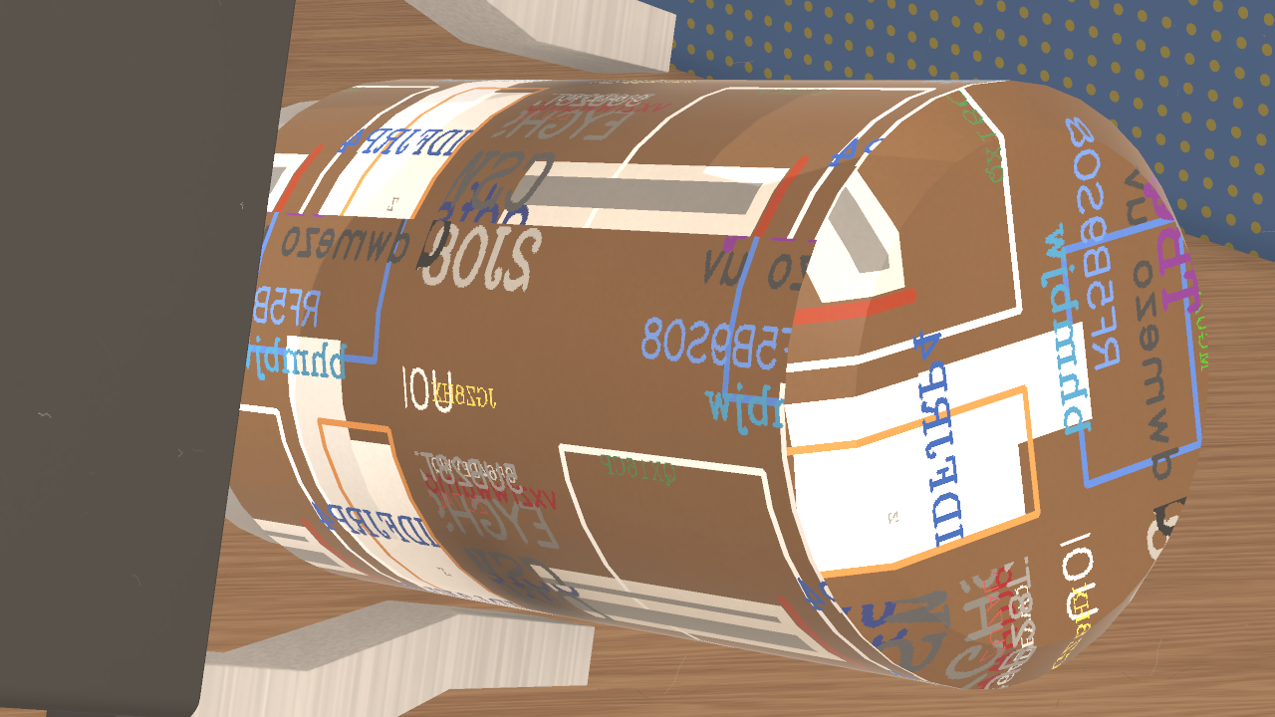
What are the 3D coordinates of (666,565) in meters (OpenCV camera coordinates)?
(0.004, 0.027, 0.450)

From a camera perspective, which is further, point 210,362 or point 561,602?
point 561,602

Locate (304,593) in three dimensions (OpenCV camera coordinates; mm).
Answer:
(-239, 168, 2497)

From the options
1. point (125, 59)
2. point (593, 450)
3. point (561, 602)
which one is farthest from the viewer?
point (561, 602)

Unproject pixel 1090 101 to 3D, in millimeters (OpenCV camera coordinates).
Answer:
(411, -234, 3161)

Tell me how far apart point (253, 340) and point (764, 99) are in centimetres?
9.1

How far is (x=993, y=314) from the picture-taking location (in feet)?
1.427

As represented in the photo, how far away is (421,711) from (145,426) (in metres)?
1.938

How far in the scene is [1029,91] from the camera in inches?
17.47

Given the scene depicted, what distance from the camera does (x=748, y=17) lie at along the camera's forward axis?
3461 millimetres

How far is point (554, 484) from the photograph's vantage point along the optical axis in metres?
0.458

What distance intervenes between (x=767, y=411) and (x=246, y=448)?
116mm

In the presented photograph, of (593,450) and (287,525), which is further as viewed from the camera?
(287,525)

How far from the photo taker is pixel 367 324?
48.4 cm

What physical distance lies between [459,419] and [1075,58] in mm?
2738

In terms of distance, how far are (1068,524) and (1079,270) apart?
0.033 metres

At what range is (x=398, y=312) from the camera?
0.478 m

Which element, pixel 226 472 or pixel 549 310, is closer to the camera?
pixel 226 472

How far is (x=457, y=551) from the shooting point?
0.488m

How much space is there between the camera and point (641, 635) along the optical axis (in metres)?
2.431

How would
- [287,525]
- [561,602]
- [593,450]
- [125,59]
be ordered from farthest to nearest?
[287,525]
[561,602]
[593,450]
[125,59]

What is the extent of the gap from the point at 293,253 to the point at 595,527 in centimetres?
7.2

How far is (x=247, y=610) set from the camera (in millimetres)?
2473
